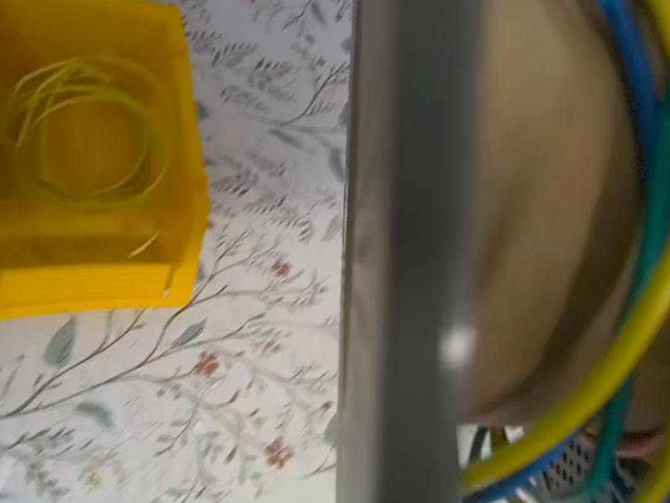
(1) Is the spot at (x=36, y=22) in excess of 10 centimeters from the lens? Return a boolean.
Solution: true
